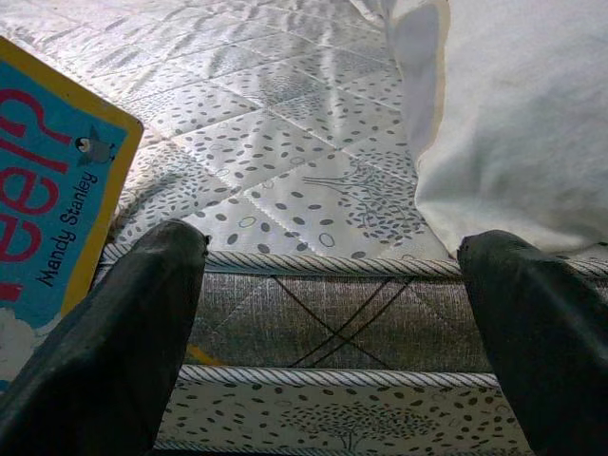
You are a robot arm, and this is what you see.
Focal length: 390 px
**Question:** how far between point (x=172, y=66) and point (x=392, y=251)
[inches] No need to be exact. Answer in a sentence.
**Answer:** The vector from point (x=172, y=66) to point (x=392, y=251) has a length of 15 inches.

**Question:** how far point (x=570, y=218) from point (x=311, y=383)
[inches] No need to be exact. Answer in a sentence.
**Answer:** Taking depth into account, point (x=570, y=218) and point (x=311, y=383) are 7 inches apart.

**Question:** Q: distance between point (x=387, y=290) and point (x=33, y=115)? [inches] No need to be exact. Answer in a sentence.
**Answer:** Between point (x=387, y=290) and point (x=33, y=115), the distance is 8 inches.

